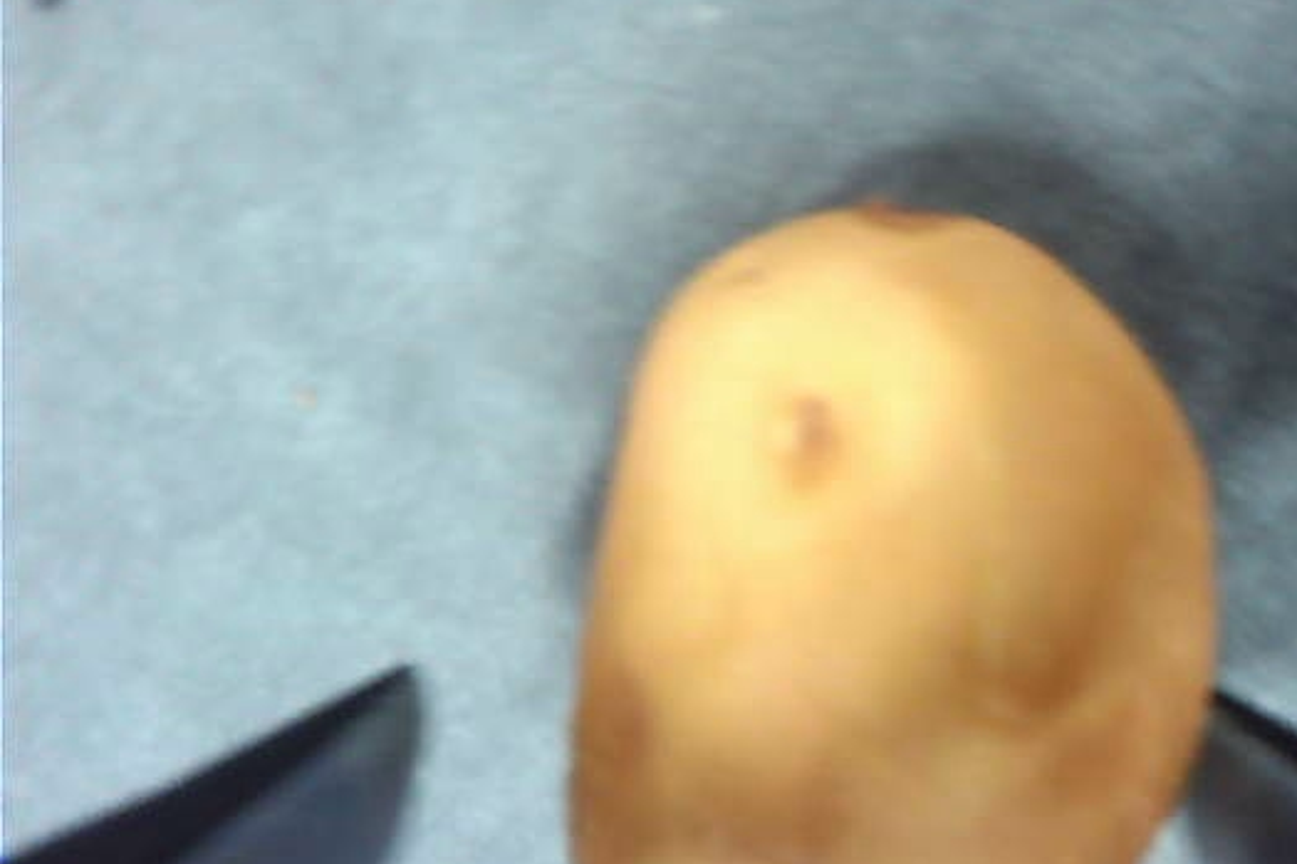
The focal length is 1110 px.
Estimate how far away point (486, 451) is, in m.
0.144
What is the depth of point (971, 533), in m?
0.089
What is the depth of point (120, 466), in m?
0.152
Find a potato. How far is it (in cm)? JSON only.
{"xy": [899, 639], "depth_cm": 8.9}
